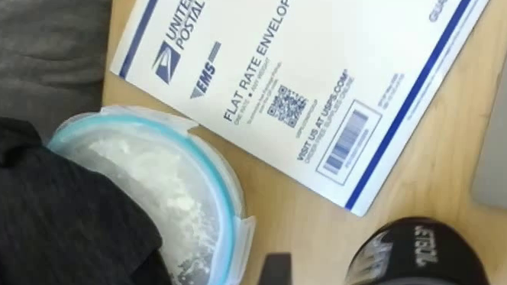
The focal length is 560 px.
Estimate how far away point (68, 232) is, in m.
0.360
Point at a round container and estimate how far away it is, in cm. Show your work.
Position in the image: (164, 166)
Edges: (103, 111), (238, 282)
Apparent size = √((238 − 103)² + (282 − 111)²) = 218 px
True size ≈ 15.1 cm
Depth = focal length × true size / apparent size = 560 × 15.1 / 218 = 38.8 cm
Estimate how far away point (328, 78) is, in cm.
43.4
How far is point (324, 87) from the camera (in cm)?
43.5
